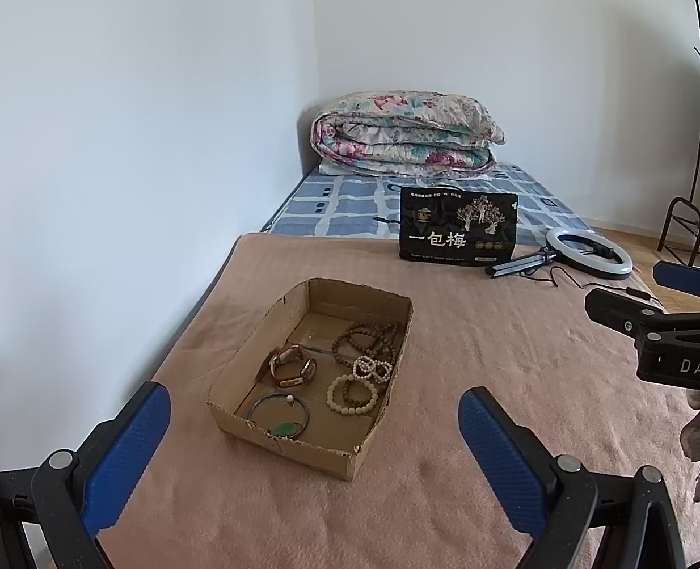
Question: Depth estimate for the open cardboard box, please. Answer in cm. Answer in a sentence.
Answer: The image puts the open cardboard box at a depth of 40.0 cm.

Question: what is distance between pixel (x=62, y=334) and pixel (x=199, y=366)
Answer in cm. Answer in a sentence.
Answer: Measured in 3D, the distance from pixel (x=62, y=334) to pixel (x=199, y=366) is 20.0 cm.

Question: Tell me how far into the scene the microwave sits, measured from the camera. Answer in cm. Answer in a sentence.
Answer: I can't see the microwave here.

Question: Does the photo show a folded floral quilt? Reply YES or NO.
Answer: YES.

